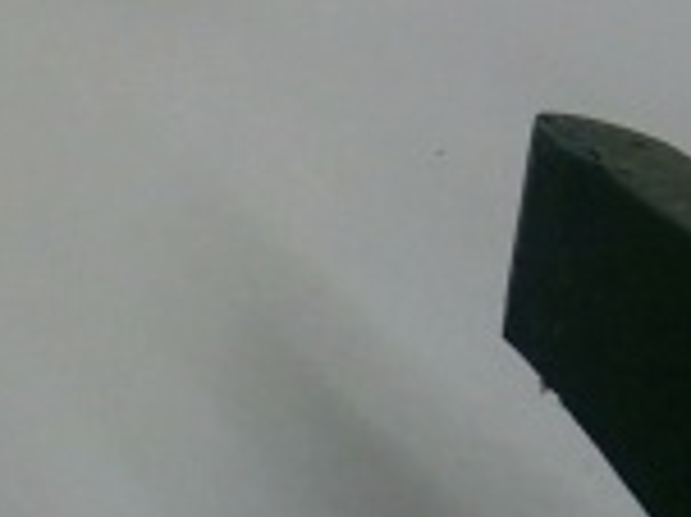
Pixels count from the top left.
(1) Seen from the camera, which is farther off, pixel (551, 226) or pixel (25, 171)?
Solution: Ranking pixel (551, 226) and pixel (25, 171) by depth, the farther comes out as pixel (25, 171).
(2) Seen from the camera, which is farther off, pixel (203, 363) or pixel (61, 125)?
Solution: Ranking pixel (203, 363) and pixel (61, 125) by depth, the farther comes out as pixel (61, 125).
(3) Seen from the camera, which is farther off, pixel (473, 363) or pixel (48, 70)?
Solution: Ranking pixel (473, 363) and pixel (48, 70) by depth, the farther comes out as pixel (48, 70).
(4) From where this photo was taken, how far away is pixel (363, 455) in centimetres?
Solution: The distance between the lens and pixel (363, 455) is 15.2 cm.
